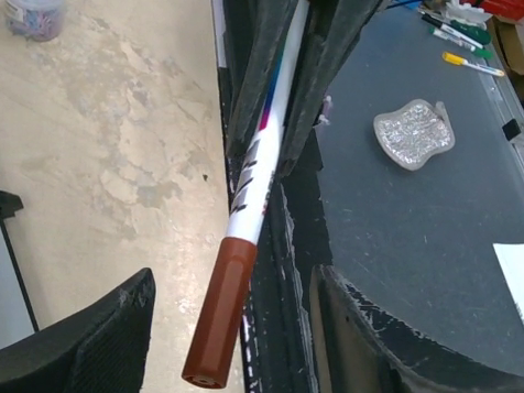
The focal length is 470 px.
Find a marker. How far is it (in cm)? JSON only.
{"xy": [206, 369], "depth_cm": 12.3}
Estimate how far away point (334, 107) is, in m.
0.652
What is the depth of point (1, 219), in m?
0.381
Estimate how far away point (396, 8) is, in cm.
85.7
